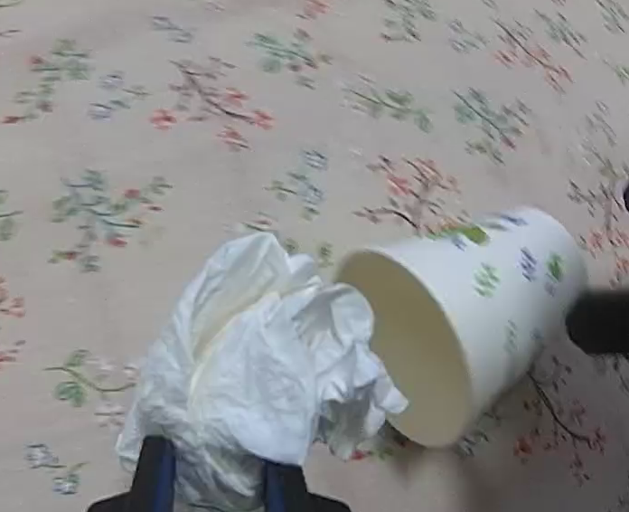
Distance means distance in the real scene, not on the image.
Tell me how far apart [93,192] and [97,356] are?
0.234 ft

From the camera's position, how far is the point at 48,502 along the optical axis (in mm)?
170

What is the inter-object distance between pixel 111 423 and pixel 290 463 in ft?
0.36

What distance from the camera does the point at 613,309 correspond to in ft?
0.44

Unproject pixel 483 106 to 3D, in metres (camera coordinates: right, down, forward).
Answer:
(0.092, -0.081, 0.283)

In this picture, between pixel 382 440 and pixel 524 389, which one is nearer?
pixel 382 440

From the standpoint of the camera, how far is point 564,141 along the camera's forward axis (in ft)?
0.94

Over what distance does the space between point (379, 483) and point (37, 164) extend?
0.20 m

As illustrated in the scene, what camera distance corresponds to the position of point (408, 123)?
26.6 centimetres

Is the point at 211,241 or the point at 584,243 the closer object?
the point at 211,241

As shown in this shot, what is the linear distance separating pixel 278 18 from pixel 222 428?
0.24 m

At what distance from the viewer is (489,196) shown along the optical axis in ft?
0.85

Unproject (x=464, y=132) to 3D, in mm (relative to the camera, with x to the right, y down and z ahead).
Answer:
(78, -63, 272)

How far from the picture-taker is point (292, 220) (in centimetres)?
23.3

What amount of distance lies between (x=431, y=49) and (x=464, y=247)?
163mm

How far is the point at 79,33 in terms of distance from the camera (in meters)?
0.25

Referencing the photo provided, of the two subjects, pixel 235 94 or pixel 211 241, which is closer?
pixel 211 241

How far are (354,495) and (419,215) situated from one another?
12.2 cm

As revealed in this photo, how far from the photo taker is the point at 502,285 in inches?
6.71

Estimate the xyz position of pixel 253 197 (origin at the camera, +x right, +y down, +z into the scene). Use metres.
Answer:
(-0.025, -0.025, 0.233)

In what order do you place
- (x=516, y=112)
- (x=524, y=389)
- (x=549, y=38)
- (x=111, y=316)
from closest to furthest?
(x=111, y=316)
(x=524, y=389)
(x=516, y=112)
(x=549, y=38)

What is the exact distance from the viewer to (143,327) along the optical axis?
204 mm

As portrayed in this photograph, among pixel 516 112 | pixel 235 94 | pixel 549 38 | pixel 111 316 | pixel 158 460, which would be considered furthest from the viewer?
pixel 549 38
